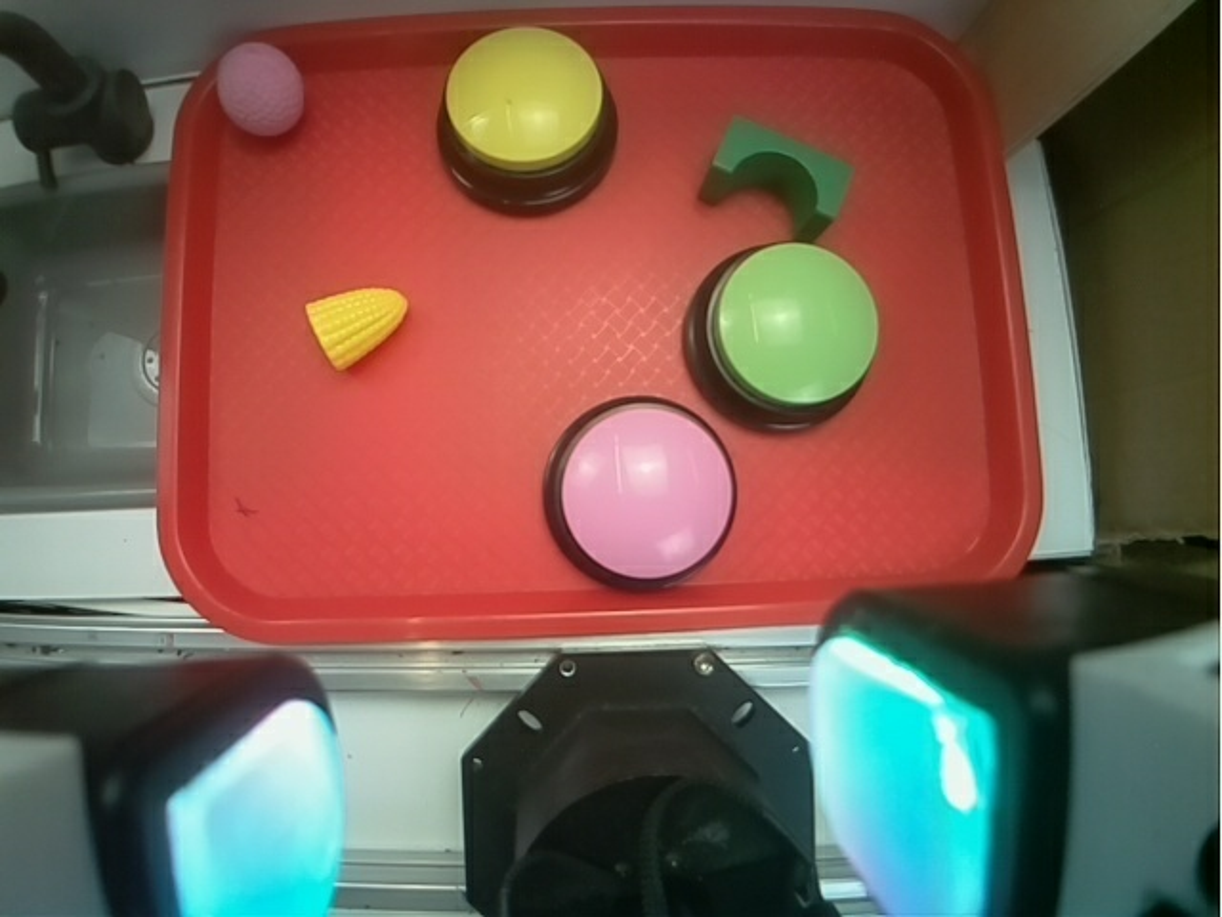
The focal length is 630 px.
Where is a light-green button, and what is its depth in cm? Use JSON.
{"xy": [789, 331], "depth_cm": 27.5}
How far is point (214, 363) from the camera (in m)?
0.302
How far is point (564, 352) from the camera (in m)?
0.305
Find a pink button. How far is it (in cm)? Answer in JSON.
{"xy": [644, 491], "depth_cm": 26.5}
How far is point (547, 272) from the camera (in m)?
0.308
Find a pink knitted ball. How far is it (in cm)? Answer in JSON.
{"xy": [260, 88], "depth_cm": 28.2}
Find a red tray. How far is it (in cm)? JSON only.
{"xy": [478, 574], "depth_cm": 29.6}
